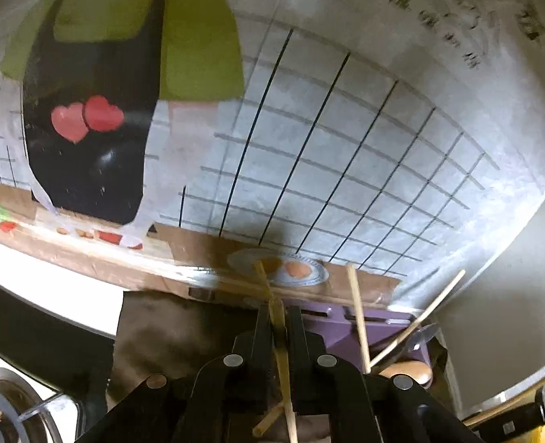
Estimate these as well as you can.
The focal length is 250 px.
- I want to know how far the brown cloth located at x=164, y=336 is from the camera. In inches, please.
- approximately 9.2 inches
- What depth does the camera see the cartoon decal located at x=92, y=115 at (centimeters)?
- approximately 15.1 centimeters
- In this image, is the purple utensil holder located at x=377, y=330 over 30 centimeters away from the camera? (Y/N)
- N
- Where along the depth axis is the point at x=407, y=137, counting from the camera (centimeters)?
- approximately 17.3 centimeters
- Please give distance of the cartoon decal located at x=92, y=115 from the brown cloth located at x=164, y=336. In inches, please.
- approximately 9.2 inches
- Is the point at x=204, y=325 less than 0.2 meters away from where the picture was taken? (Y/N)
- N
